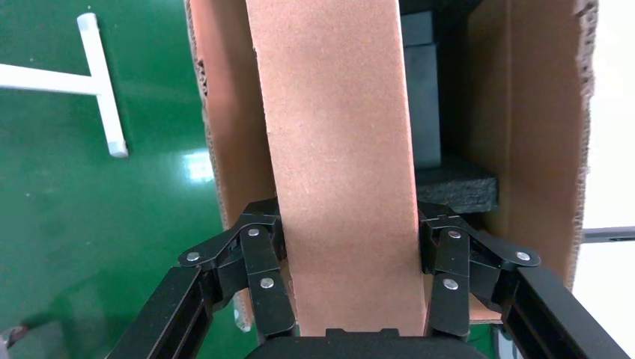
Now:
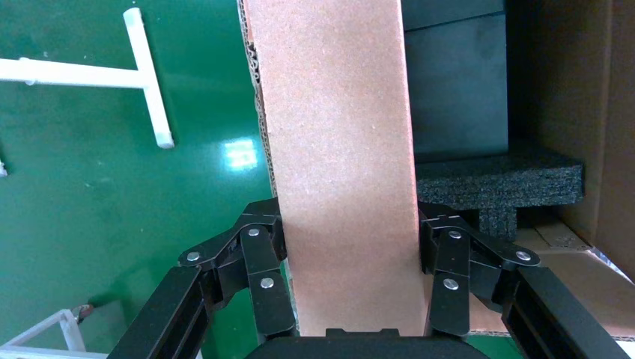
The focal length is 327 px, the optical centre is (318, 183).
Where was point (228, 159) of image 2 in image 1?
[185, 170]
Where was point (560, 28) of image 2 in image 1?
[478, 60]
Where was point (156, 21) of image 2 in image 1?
[113, 27]
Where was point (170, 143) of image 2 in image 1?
[124, 153]
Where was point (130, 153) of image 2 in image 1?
[79, 162]
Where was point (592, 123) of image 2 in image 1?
[502, 141]
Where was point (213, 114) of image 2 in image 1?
[170, 125]
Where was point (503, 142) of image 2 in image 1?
[435, 157]
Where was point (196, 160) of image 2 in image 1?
[151, 170]
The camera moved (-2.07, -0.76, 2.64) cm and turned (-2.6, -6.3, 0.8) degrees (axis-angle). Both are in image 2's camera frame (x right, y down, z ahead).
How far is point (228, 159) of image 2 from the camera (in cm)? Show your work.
Match in image 1: (185, 170)
Lens distortion: small
Without the rotation = (185, 170) rotated by (2.6, 6.3, -0.8) degrees = (225, 157)
Shift in x = 225 − 228 = -3 px, too small to triangulate
Depth ≈ 115.9 cm
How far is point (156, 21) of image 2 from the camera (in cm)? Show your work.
Match in image 1: (113, 27)
Lens distortion: small
Without the rotation = (113, 27) rotated by (2.6, 6.3, -0.8) degrees = (154, 21)
Shift in x = 154 − 156 = -2 px, too small to triangulate
Depth ≈ 105.4 cm
